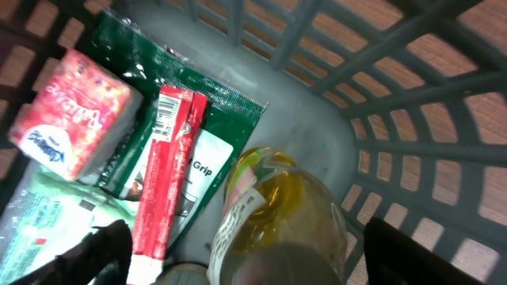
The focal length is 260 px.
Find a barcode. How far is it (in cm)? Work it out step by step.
Position in the image: (168, 103)
Endpoints: (160, 136), (170, 97)
Size in the image = sqrt((170 - 160)^2 + (136 - 97)^2) = 40 px
Physical size ≈ 2.9 cm
Distance from the camera = focal length * physical size / size in the image = 260 * 2.9 / 40 = 18.9 cm
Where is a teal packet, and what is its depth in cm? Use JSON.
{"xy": [120, 47], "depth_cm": 19.0}
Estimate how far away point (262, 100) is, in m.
0.206
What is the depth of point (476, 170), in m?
0.108
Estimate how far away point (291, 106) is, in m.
0.207
